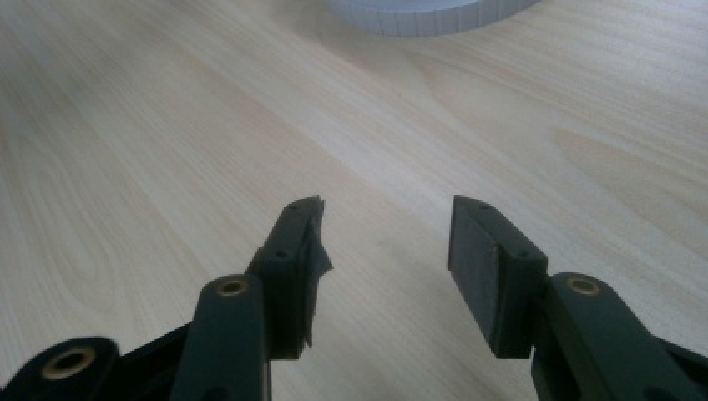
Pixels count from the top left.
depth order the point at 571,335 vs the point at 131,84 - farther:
point at 131,84
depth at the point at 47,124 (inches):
9.9
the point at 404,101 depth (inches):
7.1
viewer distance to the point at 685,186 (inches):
5.2
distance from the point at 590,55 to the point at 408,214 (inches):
4.4
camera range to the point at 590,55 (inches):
6.5
